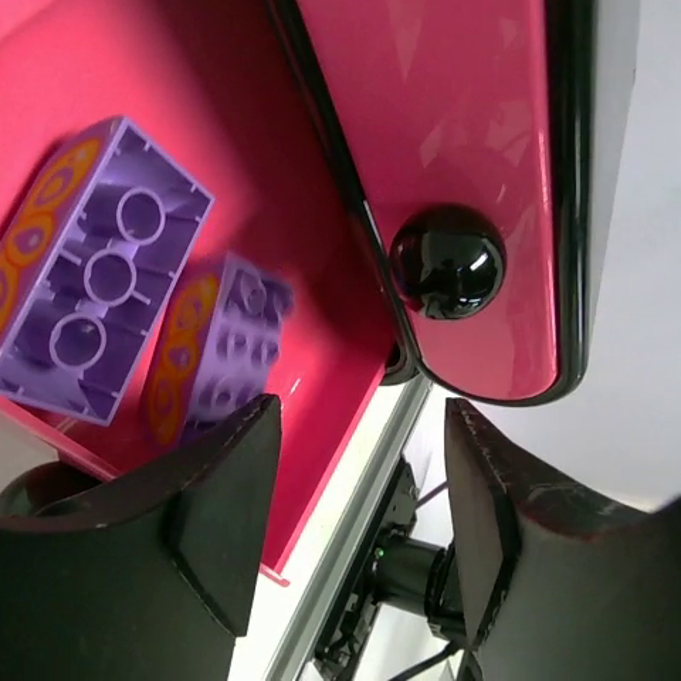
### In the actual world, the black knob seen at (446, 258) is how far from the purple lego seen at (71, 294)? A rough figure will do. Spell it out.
eighty-six millimetres

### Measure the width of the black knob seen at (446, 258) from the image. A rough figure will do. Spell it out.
thirty millimetres

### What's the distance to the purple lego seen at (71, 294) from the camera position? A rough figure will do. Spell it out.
one hundred seventeen millimetres

